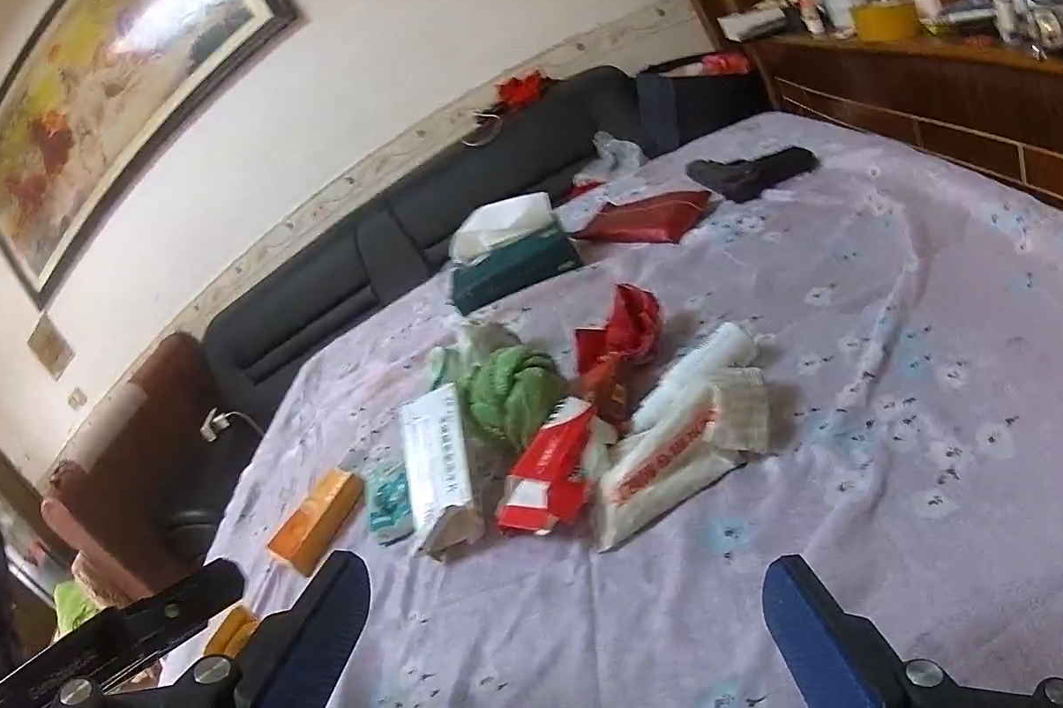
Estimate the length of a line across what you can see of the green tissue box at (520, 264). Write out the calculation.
Physical span: about 14.2 cm
Edge pixels: (451, 294), (572, 242)
Span in pixels = sqrt((572 - 451)^2 + (294 - 242)^2) = 132 px
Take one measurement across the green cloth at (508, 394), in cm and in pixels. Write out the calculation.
Physical span: about 6.9 cm
Edge pixels: (480, 431), (541, 352)
Span in pixels = sqrt((541 - 480)^2 + (431 - 352)^2) = 100 px
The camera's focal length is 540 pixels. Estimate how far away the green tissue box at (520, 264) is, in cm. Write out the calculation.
Distance = focal length * physical span / span in pixels = 540 * 14.2 / 132 = 58.1 cm
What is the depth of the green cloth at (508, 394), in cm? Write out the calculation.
Distance = focal length * physical span / span in pixels = 540 * 6.9 / 100 = 37.3 cm
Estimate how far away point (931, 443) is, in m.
0.224
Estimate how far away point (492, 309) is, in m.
0.551
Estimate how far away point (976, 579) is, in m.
0.167
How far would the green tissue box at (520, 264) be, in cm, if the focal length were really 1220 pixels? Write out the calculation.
Distance = focal length * physical span / span in pixels = 1220 * 14.2 / 132 = 131.2 cm
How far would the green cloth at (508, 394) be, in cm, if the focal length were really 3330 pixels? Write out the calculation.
Distance = focal length * physical span / span in pixels = 3330 * 6.9 / 100 = 229.8 cm
